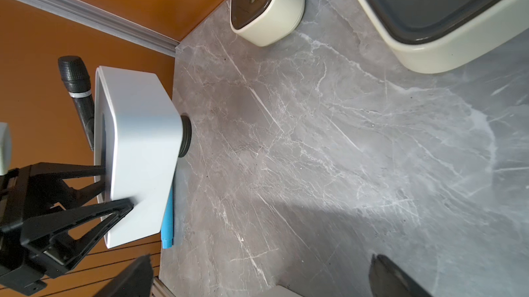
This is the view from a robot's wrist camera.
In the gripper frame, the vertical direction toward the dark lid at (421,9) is up.
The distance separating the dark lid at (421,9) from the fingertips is 21.6 cm.
